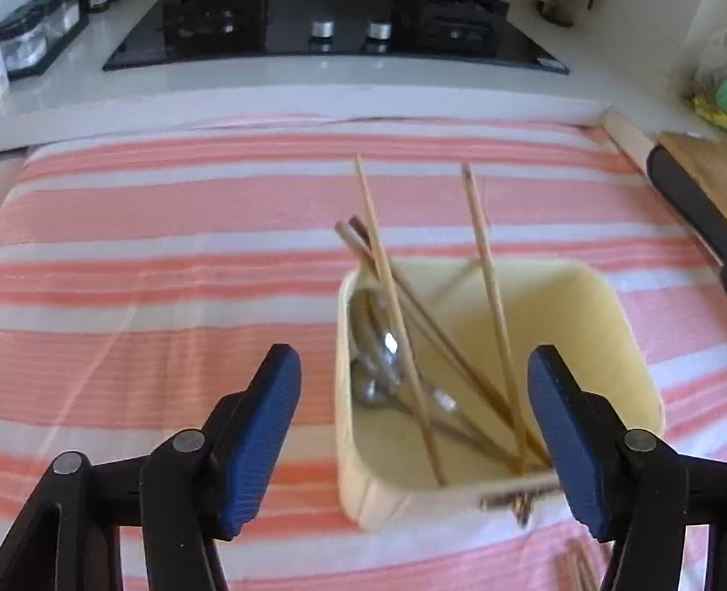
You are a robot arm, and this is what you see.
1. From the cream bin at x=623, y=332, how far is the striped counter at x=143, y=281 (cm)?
Approximately 36.8 cm.
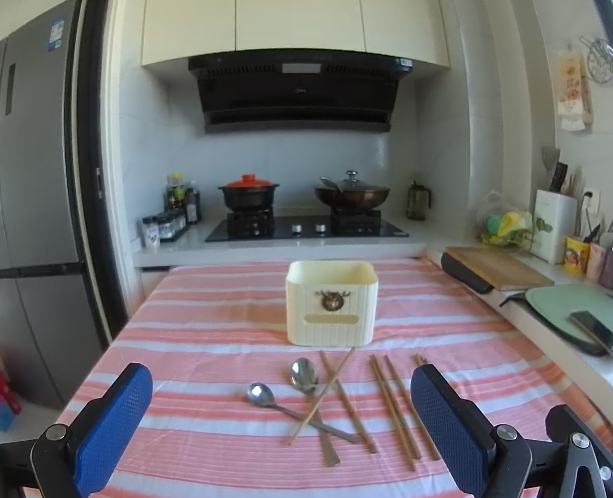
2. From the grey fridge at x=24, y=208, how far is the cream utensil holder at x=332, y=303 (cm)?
Approximately 114.7 cm.
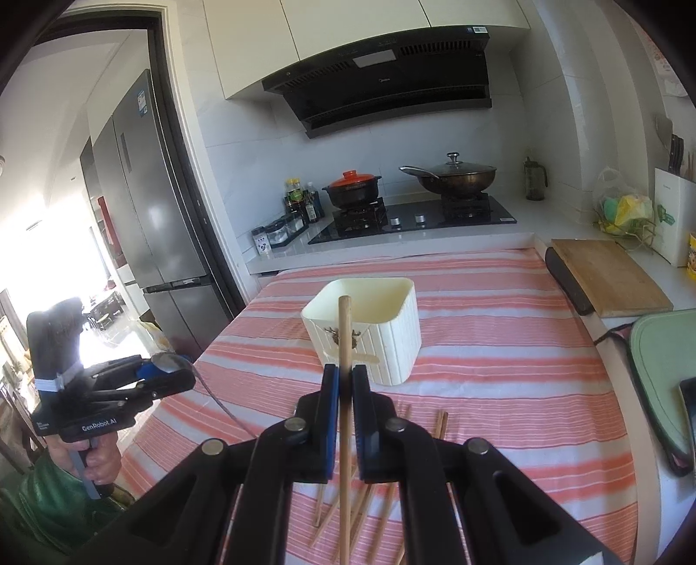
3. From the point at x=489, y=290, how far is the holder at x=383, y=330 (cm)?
Approximately 34.3 cm.
